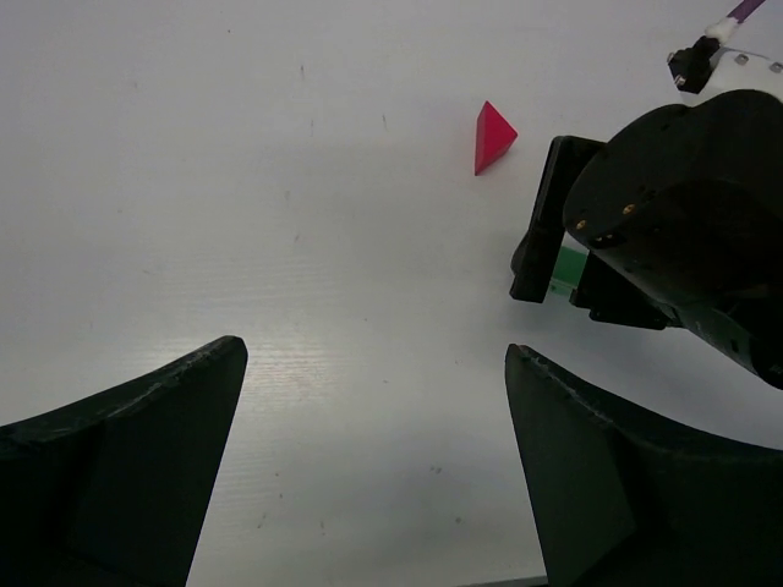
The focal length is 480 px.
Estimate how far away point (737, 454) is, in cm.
6.4
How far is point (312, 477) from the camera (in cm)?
35.2
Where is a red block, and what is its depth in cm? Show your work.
Pixel: (496, 135)
Edge pixels: (476, 137), (514, 140)
Apparent size = sqrt((514 - 476)^2 + (140 - 137)^2) = 38 px
Actual size: about 3.2 cm
Distance from the camera = focal length * actual size / apparent size = 480 * 3.2 / 38 = 40.4 cm
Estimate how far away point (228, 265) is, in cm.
37.8
